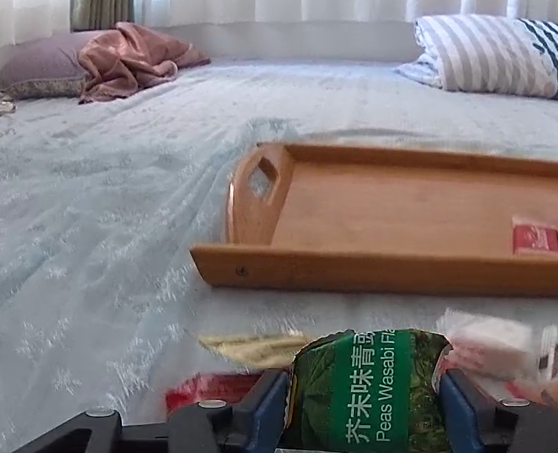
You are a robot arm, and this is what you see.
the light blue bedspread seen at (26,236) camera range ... 372 millimeters
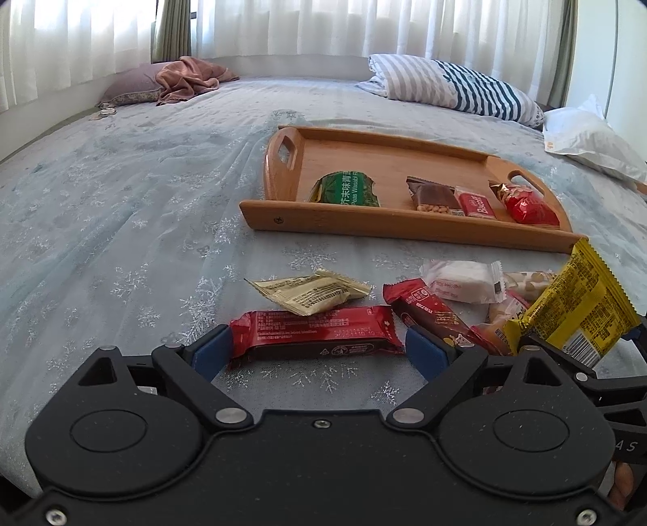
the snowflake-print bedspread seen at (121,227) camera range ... 222 millimeters
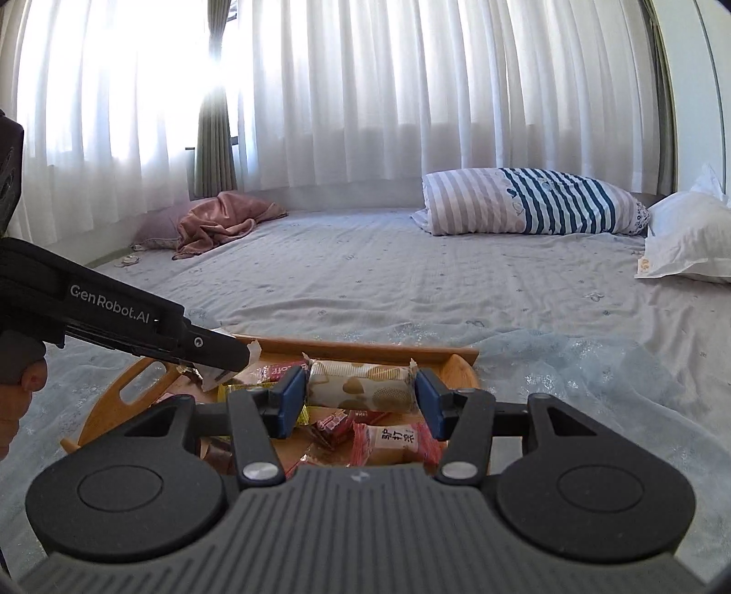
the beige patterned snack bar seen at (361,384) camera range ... 136 millimeters
